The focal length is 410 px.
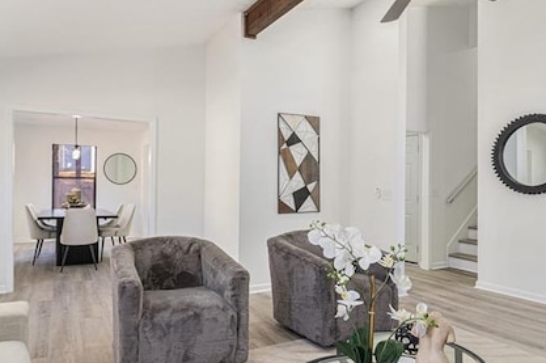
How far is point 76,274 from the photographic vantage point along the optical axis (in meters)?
5.44

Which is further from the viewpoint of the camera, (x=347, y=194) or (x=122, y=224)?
(x=122, y=224)

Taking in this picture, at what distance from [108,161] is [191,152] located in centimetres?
458

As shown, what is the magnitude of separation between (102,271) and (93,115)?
2.15 meters

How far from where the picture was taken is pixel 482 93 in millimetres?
4943

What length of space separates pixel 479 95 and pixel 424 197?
175cm

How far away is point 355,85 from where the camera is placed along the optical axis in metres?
5.55

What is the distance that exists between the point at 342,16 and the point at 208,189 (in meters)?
2.91

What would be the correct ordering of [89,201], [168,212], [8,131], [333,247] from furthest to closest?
[89,201] → [168,212] → [8,131] → [333,247]

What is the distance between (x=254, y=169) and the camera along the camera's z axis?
4.76m

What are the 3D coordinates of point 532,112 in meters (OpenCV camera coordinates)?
(2.74, -0.73, 4.46)

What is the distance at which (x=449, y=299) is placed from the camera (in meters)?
4.38

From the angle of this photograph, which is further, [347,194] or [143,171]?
[143,171]

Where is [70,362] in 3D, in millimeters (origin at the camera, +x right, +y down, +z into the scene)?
(-1376, 1226, 2748)

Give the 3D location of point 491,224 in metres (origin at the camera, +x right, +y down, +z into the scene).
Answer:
(2.50, 0.50, 4.77)

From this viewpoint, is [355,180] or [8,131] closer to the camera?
[8,131]

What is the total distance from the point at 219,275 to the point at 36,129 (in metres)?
7.66

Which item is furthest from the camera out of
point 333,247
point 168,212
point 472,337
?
point 168,212

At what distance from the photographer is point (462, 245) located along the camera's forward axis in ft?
20.2

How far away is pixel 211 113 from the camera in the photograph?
5435 mm

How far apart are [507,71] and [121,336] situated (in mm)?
4683

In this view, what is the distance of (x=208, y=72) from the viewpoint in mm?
5528

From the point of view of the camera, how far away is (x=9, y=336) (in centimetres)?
208
